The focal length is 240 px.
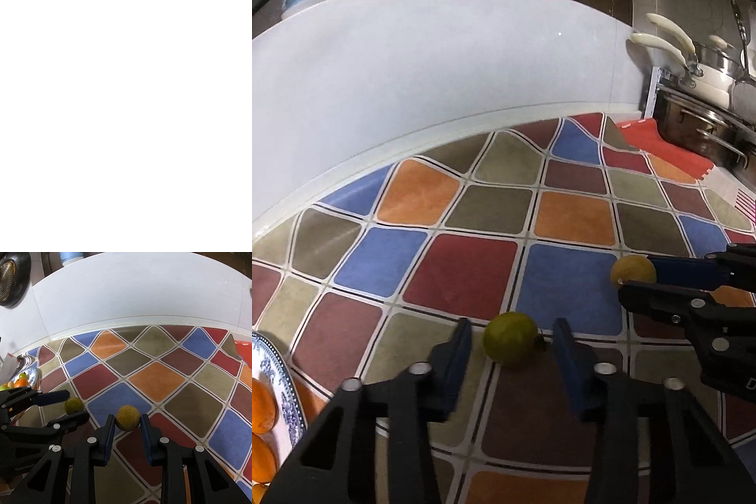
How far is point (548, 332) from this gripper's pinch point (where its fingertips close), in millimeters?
22

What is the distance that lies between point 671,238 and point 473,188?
7.85 inches

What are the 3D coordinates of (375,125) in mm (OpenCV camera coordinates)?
(-129, -127, 187)

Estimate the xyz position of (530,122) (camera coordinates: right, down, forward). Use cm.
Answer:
(3.3, -16.5, 27.0)

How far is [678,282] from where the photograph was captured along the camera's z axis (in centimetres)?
11.4

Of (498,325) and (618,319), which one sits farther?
(618,319)

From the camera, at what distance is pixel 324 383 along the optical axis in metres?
0.101

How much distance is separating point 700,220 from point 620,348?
19.7cm

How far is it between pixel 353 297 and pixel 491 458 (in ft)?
0.459

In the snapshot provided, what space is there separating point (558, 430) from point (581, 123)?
356 mm

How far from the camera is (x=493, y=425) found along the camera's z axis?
3.69 inches

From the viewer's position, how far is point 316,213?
0.555 feet

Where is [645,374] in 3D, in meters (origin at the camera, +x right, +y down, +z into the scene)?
(0.080, 0.069, 0.104)

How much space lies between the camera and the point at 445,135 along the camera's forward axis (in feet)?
0.761

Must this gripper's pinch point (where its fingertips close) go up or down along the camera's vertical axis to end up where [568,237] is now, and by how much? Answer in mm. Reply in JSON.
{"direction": "up", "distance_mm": 53}

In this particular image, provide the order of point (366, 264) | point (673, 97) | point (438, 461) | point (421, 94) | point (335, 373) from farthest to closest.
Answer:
point (673, 97), point (421, 94), point (366, 264), point (335, 373), point (438, 461)

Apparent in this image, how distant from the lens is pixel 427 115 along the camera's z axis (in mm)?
215

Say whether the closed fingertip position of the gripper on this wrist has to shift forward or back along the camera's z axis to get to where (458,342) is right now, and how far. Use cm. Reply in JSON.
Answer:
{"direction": "back", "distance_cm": 3.3}

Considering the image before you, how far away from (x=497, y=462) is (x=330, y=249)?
215 mm

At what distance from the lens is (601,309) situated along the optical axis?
0.137m

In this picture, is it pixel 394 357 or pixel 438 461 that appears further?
pixel 394 357

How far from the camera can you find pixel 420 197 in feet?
0.719

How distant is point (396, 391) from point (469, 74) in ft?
0.927

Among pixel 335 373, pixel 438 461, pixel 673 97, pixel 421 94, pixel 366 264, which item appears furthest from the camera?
pixel 673 97

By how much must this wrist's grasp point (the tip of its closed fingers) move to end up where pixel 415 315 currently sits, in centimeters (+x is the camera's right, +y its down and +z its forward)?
(-6.0, -0.2, 1.0)

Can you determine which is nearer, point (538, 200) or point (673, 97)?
point (538, 200)

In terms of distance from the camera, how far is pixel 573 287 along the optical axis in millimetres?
149
